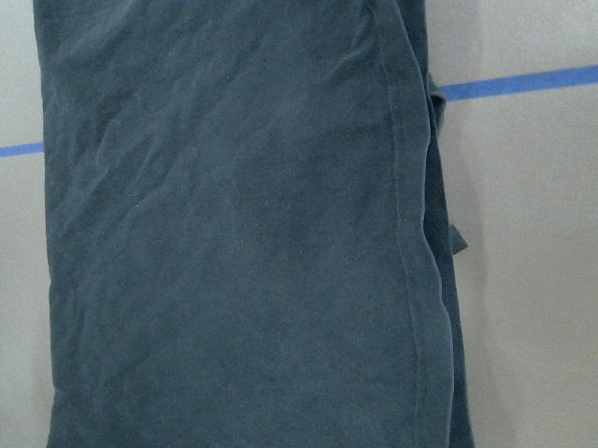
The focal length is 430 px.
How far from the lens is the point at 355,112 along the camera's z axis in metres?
0.27

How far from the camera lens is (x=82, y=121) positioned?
37.7cm

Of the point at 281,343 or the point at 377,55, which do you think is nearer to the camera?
the point at 377,55

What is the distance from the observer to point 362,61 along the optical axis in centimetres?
27.2

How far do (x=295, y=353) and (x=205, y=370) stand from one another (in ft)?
0.26

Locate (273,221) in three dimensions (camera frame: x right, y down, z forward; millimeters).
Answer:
(-19, -1, 301)

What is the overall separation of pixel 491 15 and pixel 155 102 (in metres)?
0.25

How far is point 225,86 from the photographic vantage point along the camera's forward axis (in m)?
0.32

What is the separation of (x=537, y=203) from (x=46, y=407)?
1.469 feet

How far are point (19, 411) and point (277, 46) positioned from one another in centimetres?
42.4

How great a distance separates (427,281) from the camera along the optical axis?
25.5 cm

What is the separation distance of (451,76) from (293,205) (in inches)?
4.98

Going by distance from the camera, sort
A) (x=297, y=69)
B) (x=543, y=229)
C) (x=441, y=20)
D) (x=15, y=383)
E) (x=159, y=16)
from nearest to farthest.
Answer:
(x=543, y=229)
(x=441, y=20)
(x=297, y=69)
(x=159, y=16)
(x=15, y=383)

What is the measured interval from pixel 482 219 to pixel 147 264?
0.831 ft

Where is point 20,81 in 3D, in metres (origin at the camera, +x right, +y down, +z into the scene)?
(-0.279, -0.141, 0.429)

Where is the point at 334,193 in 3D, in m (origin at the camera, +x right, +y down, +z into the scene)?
(0.023, -0.019, 0.280)

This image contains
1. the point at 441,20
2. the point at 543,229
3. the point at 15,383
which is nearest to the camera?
the point at 543,229

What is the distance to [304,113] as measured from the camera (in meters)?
0.29

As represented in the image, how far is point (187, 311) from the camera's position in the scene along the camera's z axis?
333 millimetres

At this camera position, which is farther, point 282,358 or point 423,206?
point 282,358

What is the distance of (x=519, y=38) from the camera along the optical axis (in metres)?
0.24

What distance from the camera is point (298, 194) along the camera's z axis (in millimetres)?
292

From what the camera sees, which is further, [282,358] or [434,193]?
[282,358]
